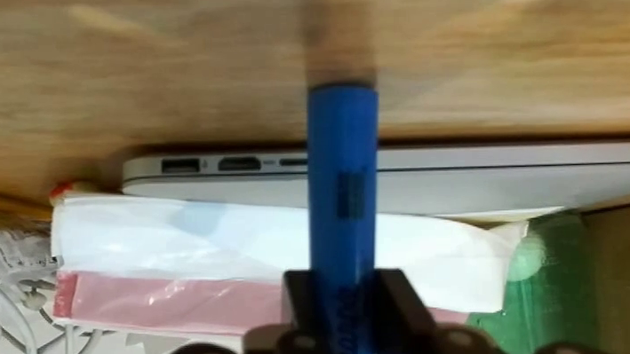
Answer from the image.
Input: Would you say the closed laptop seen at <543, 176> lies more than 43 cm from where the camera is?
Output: no
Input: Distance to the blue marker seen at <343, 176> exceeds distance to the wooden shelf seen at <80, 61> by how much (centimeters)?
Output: 2.1 cm
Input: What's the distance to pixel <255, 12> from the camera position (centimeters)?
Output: 12.3 cm
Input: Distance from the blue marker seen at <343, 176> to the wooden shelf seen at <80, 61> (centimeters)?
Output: 6.7 cm
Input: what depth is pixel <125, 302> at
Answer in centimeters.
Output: 31.6 cm
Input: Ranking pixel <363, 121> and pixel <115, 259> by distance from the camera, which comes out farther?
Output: pixel <115, 259>
